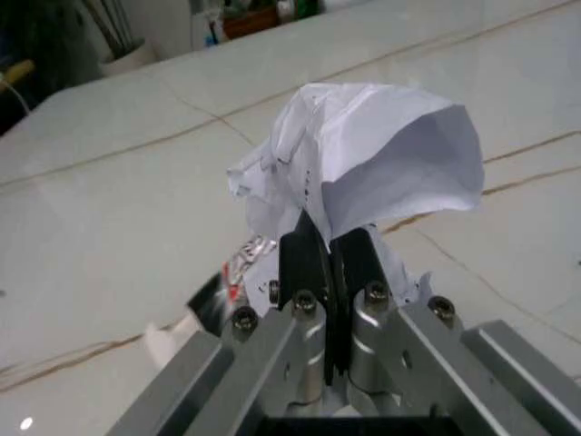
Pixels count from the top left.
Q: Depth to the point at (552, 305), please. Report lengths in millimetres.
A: 179 millimetres
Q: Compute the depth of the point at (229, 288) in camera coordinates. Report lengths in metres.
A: 0.227 metres
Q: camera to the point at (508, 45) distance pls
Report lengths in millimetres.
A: 360 millimetres
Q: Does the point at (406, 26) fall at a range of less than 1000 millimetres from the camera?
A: yes
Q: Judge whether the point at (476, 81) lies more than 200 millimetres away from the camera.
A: yes
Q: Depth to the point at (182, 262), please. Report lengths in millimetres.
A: 284 millimetres
